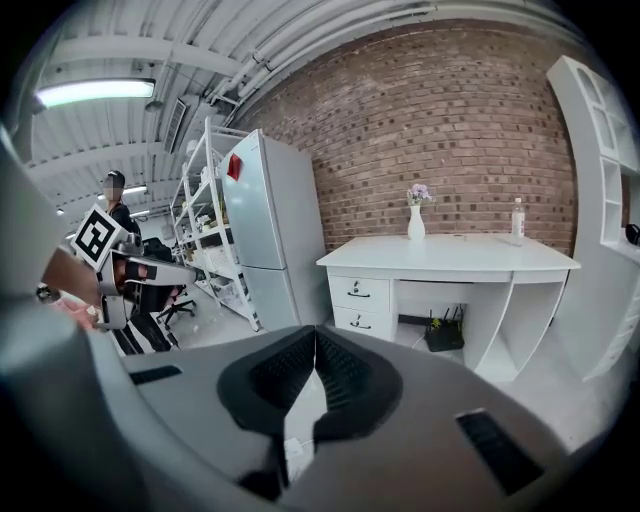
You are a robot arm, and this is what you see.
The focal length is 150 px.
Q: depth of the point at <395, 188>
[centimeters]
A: I'd estimate 93.9 cm.
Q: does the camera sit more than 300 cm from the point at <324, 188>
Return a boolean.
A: False
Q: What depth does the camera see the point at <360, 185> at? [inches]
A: 41.9 in, roughly.
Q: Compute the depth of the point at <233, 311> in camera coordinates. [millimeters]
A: I'd estimate 1716 mm.
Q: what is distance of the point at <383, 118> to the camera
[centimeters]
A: I'd estimate 80.9 cm.
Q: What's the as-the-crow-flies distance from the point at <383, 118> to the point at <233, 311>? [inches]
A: My estimate is 97.2 in.
